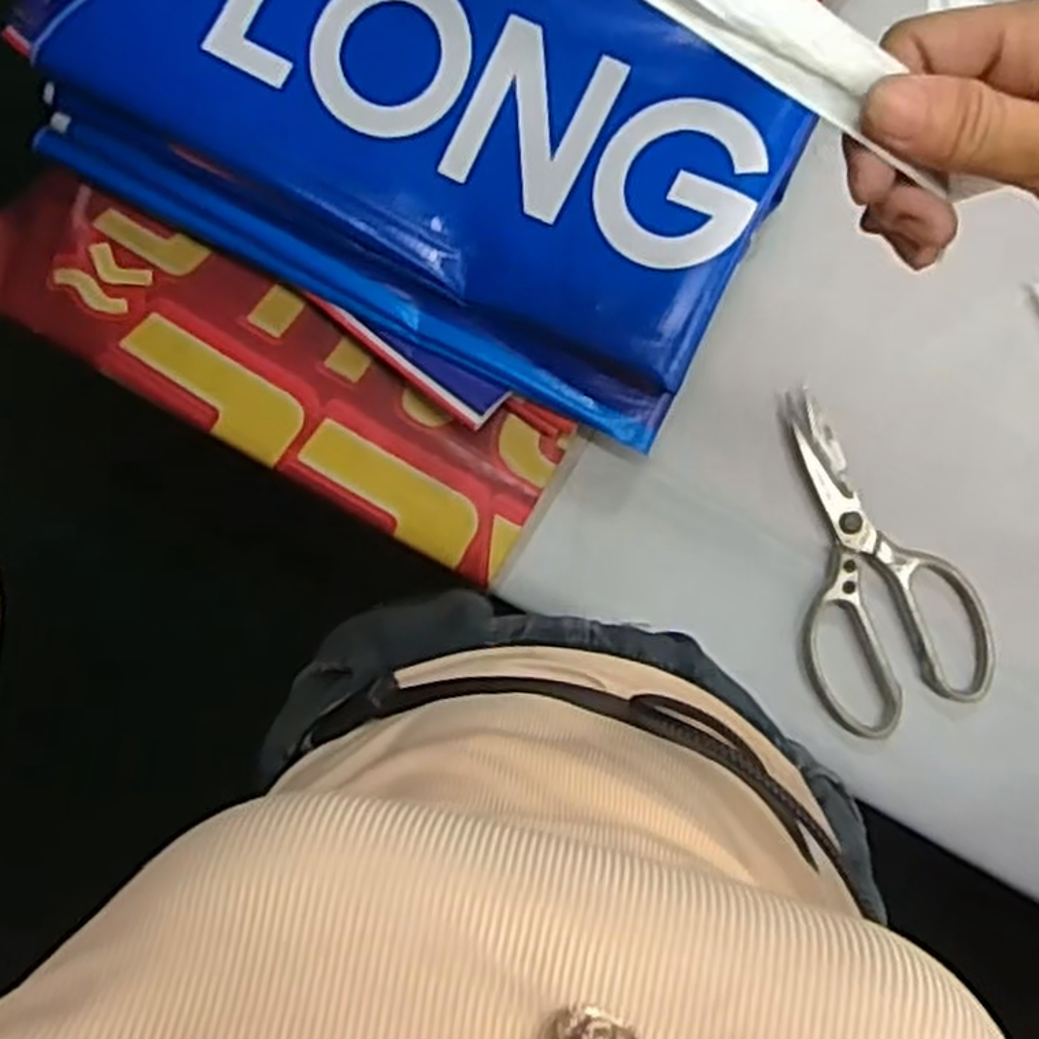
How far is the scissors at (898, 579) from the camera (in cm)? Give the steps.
Opposite edges: (783, 407), (902, 705)
Actual span parallel to the image plane ≈ 18.6 cm
Span in pixels = √((902 - 783)² + (705 - 407)²) = 321 px
Focal length ≈ 1010 px
Distance = focal length · actual span / span in pixels = 1010 · 18.6 / 321 = 58.5 cm
